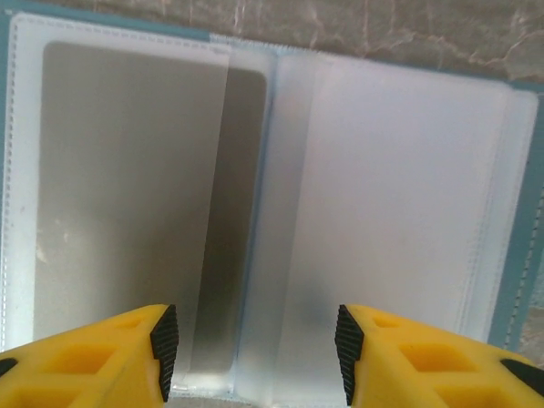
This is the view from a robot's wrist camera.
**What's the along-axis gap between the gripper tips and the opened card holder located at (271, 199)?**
~1.8 centimetres

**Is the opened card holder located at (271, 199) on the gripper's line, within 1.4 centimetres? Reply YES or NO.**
NO

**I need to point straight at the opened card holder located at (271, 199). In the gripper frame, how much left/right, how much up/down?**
right: 0.4 centimetres, up: 2.6 centimetres

